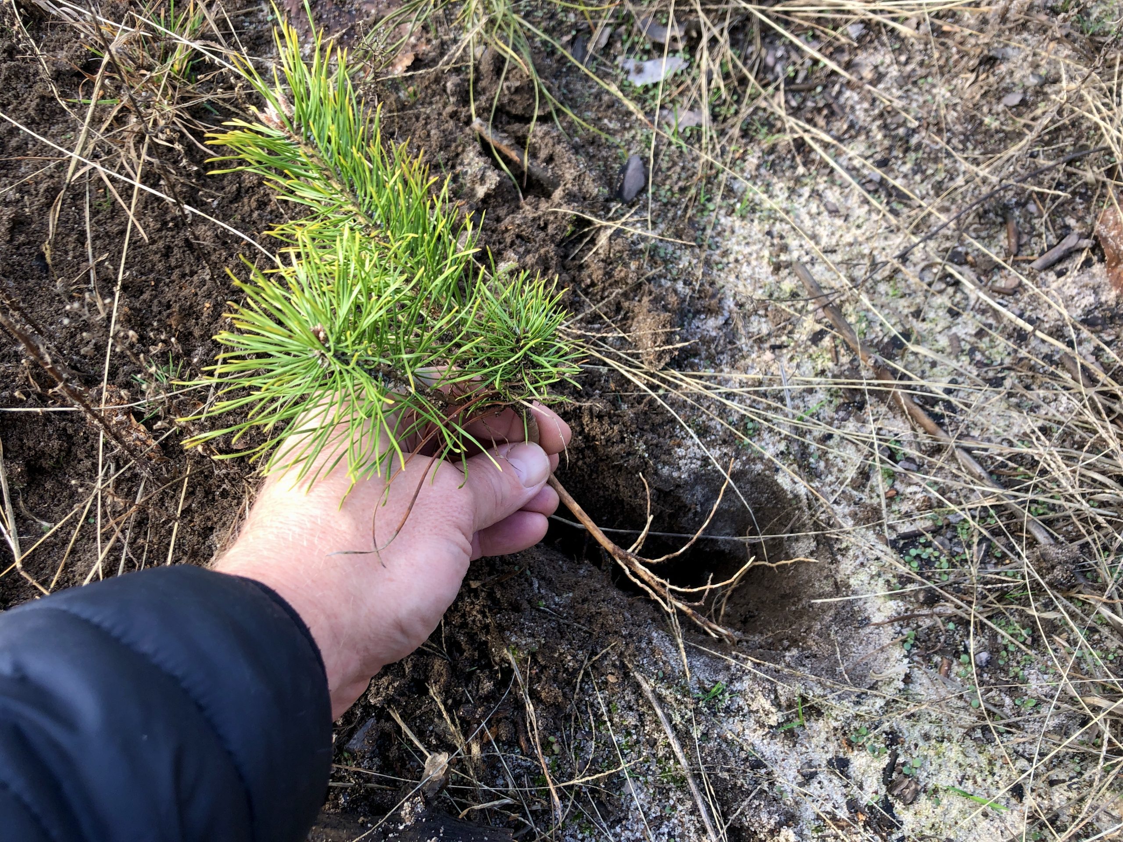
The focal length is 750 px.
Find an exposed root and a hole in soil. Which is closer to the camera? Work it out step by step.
Exposed root: pixel (640, 567), depth ≈ 28.2 cm
Hole in soil: pixel (722, 556), depth ≈ 35.7 cm
Comparison: 28.2 < 35.7
Closer to the camera: exposed root
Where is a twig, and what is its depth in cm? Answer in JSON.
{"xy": [913, 405], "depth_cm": 33.7}
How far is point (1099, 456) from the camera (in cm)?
30.7
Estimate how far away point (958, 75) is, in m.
0.374
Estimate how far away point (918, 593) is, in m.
0.313
